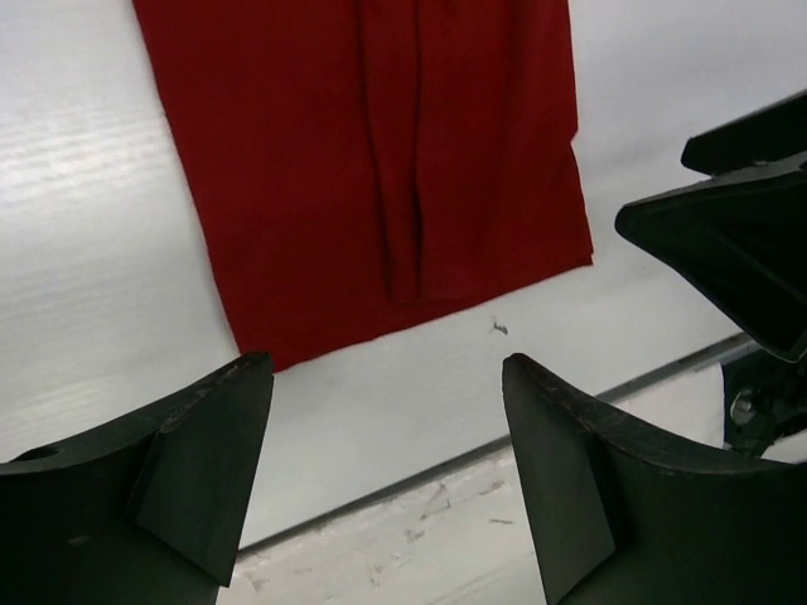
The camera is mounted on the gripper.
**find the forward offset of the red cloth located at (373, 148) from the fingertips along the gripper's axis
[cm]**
12.8

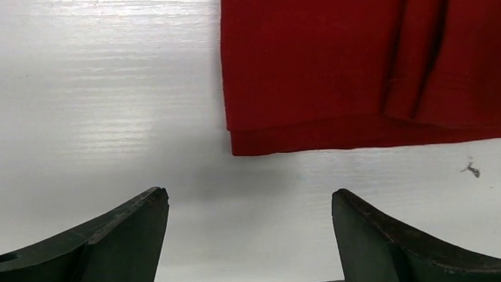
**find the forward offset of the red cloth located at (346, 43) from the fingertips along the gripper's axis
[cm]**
6.6

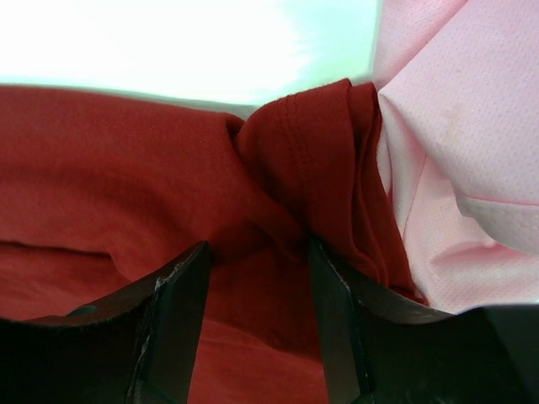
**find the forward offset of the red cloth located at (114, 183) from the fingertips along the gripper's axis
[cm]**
2.3

